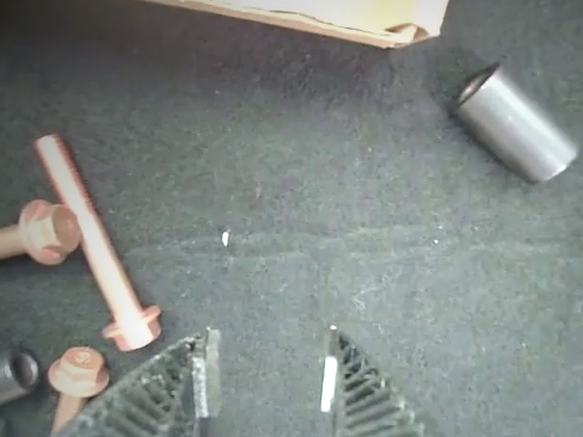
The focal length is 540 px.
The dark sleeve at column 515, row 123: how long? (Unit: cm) ~3.9 cm.
